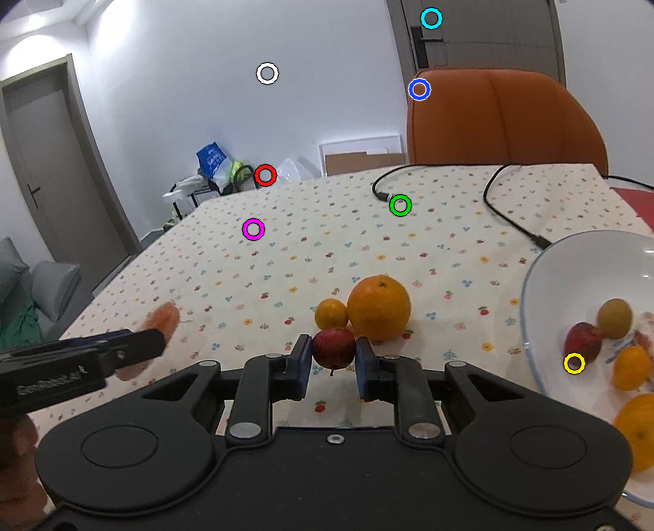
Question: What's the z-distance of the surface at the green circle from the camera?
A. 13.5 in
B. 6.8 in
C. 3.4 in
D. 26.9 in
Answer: A.

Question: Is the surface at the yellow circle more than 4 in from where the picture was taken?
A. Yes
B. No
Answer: A.

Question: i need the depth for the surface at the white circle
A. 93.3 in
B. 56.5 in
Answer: B.

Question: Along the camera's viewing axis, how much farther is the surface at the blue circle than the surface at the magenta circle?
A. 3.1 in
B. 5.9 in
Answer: A.

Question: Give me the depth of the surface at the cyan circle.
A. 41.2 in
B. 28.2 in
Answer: A.

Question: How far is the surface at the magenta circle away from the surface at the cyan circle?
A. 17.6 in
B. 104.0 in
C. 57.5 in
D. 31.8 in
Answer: C.

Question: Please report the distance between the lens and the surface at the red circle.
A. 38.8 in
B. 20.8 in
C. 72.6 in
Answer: C.

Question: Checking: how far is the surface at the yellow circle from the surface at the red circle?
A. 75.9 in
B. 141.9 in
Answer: A.

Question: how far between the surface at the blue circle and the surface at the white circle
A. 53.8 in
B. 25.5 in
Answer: A.

